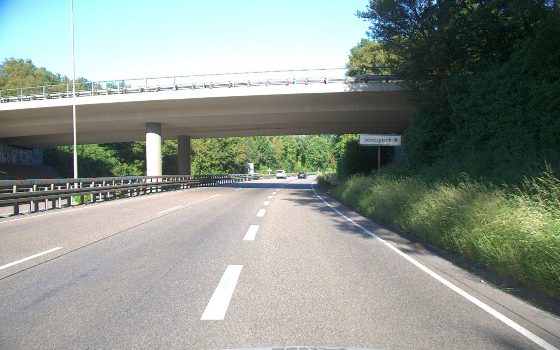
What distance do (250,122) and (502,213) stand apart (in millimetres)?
30991

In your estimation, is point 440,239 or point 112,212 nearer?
point 440,239

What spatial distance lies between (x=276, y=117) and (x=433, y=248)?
2665 cm

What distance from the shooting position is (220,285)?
643cm

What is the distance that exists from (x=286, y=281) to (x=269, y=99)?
87.4ft

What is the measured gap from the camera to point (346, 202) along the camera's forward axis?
23.4 metres

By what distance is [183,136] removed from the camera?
46.9m

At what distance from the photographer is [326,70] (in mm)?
30964

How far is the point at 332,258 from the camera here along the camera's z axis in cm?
853

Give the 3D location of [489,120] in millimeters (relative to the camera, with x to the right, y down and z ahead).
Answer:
(8021, -1930, 18425)

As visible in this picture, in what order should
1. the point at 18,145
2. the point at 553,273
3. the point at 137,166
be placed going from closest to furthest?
the point at 553,273
the point at 18,145
the point at 137,166

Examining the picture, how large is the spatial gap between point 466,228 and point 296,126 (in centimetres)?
3508

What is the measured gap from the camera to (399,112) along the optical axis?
34.1m

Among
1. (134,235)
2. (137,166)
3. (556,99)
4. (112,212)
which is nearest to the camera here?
(134,235)

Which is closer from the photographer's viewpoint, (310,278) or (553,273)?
(553,273)

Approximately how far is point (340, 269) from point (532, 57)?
10999mm

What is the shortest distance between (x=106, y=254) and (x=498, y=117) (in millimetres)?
14583

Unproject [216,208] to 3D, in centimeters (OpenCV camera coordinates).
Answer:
(-283, 145, 1967)

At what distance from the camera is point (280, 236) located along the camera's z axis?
37.5 ft

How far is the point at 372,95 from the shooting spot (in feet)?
105

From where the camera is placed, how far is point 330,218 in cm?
1640

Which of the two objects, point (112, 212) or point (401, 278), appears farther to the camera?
point (112, 212)

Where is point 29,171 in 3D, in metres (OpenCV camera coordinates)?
(-29.04, -0.11, 53.55)
